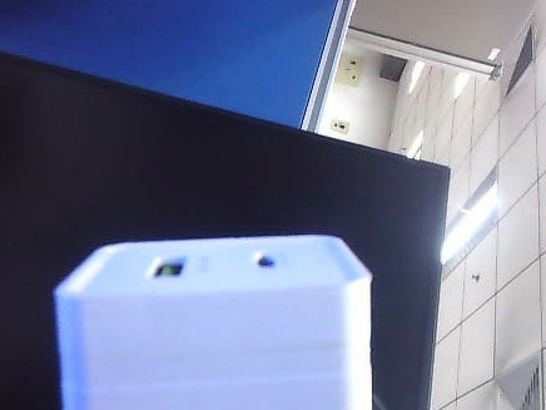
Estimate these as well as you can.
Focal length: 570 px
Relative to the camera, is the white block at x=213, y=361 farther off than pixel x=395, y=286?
No
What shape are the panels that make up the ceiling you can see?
Rectangular
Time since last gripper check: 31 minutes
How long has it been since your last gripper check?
31 minutes
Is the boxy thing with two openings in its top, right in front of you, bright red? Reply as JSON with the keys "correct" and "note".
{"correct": false, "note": "It is white with a bluish tint, not bright red."}
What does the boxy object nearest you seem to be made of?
Probably plastic
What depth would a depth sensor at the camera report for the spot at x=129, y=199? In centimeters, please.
36.7
